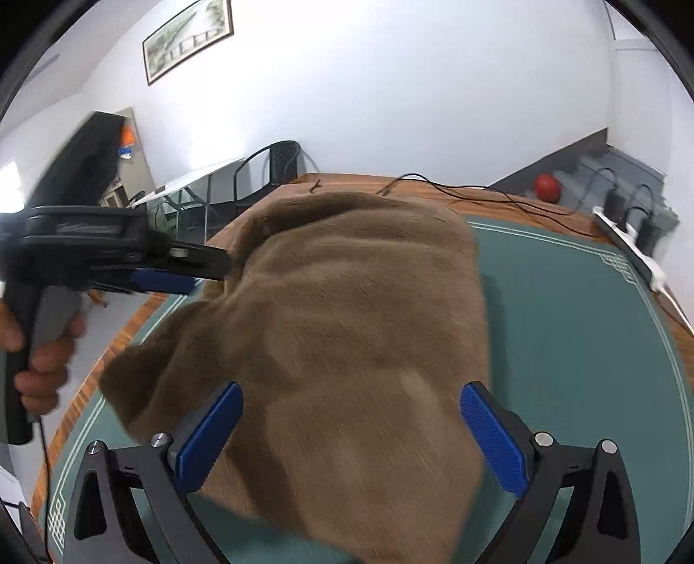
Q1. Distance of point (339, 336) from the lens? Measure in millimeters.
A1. 160

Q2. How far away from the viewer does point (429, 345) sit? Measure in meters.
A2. 0.153

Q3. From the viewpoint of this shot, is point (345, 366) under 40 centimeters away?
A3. Yes.

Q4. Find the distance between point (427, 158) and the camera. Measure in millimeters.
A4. 1556

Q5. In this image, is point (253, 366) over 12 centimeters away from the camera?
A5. Yes.

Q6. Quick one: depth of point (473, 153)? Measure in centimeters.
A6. 144.0

